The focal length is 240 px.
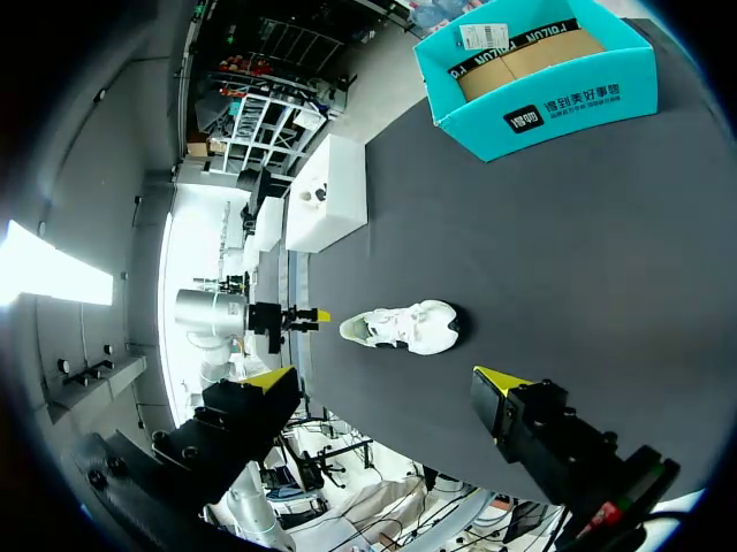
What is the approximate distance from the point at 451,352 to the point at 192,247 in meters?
4.851

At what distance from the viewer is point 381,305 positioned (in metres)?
0.644

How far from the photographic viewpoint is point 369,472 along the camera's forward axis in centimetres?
193.9

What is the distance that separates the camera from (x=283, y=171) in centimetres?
417.0

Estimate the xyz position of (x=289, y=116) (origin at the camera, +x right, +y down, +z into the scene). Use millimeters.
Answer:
(-1671, -2891, 3224)

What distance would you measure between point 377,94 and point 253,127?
2077mm

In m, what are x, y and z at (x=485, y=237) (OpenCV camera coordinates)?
(0.183, -0.084, 0.414)

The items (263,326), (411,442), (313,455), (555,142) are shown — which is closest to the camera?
(555,142)

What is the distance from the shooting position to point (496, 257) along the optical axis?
0.396 m

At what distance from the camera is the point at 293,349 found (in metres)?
1.321

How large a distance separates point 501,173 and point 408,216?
0.837ft

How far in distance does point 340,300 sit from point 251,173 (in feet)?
14.258

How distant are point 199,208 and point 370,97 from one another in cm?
376.2

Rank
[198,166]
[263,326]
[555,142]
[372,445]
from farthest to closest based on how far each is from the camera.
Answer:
1. [198,166]
2. [372,445]
3. [263,326]
4. [555,142]

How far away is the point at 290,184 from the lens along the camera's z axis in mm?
3717

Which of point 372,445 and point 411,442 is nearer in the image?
point 411,442

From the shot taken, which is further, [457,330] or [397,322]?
[397,322]

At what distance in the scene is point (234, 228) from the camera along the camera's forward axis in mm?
3929

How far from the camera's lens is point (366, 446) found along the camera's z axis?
1.888 metres

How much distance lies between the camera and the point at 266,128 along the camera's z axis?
3241 mm

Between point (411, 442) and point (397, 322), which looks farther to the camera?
point (411, 442)

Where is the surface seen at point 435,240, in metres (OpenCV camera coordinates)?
(0.107, -0.091, 0.507)

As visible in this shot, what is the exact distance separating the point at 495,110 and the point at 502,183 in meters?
0.149
